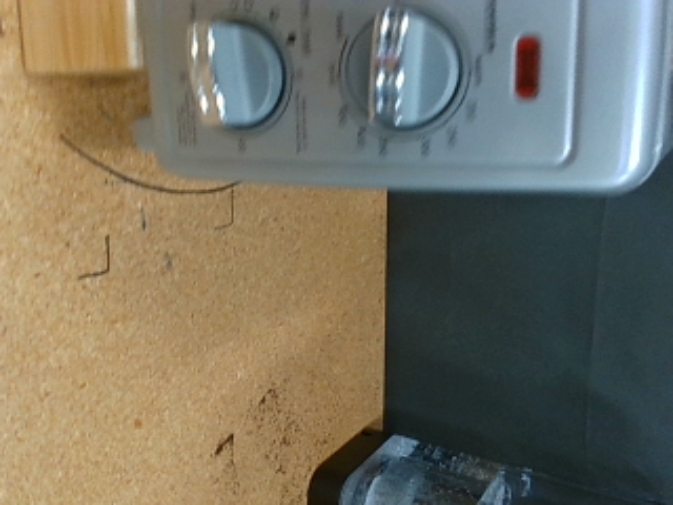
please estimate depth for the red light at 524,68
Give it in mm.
The red light at 524,68 lies at roughly 200 mm from the camera.
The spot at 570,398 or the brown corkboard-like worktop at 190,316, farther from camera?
Of the spot at 570,398 and the brown corkboard-like worktop at 190,316, the one sitting further away is the spot at 570,398.
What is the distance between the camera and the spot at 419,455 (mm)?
Along the camera's viewing axis, the spot at 419,455 is 583 mm out.
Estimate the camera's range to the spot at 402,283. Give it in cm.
The z-distance from the camera to the spot at 402,283 is 61.9 cm.
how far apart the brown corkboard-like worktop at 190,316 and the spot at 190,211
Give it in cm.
Going straight from the brown corkboard-like worktop at 190,316 to the spot at 190,211 covers 6.4 cm.
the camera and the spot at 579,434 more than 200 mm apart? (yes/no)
Yes.
